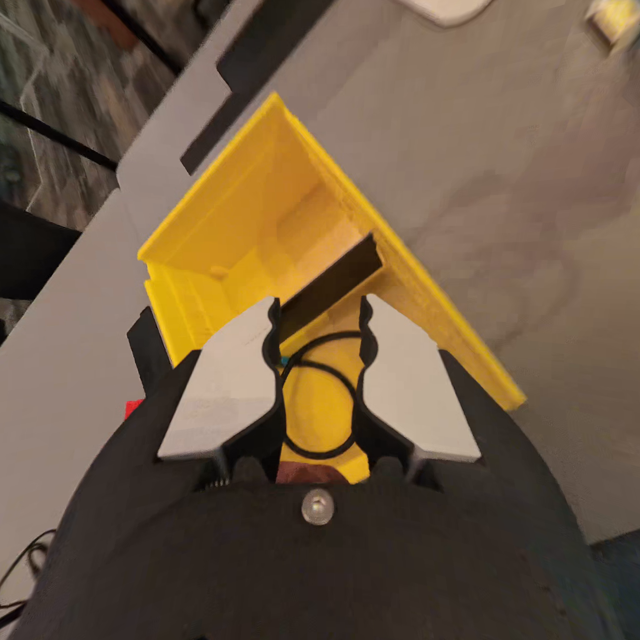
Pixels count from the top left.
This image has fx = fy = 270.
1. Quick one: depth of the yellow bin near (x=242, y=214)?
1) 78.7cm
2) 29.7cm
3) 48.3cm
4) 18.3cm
2
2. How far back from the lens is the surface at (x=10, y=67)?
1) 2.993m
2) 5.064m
1
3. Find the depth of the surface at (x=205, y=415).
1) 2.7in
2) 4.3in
1
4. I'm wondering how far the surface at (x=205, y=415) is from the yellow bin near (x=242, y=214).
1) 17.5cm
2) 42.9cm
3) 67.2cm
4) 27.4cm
4
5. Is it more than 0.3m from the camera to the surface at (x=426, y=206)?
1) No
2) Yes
1
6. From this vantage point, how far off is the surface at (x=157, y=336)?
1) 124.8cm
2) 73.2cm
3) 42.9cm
3
